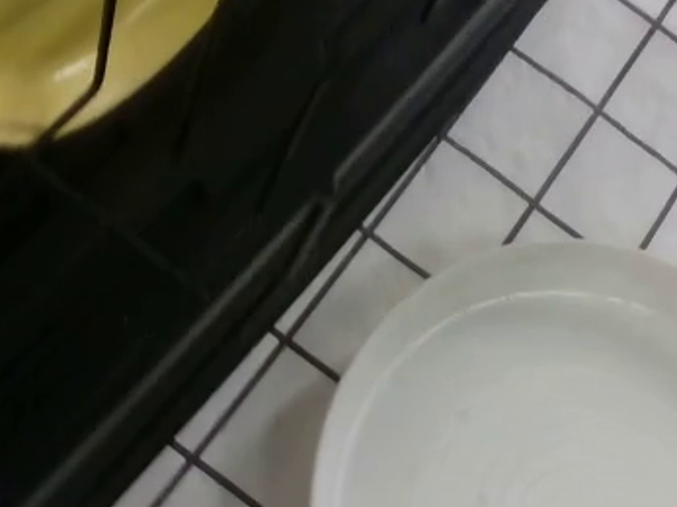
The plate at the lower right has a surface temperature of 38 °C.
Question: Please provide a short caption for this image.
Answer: Plate beside a black rack

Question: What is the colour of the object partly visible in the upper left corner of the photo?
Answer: The object in the upper left corner is yellow.

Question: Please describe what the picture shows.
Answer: The picture shows a close view of a black rack with part of a yellow dish at the upper left, beside a white plate on a white surface marked with a grid of dark lines.

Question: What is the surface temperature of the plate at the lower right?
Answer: The surface temperature of the plate is 38 °C.

Question: Estimate how far from the lens the surface at (356, 348) is. (in metres)
Answer: Approximately 0.364 m

Question: What is the depth value of the surface at (594, 217), in metres?
Answer: Approximately 0.410 m

Question: What depth does the camera see the white plate @ (529, 482) at, in metres?
Answer: Approximately 0.360 m

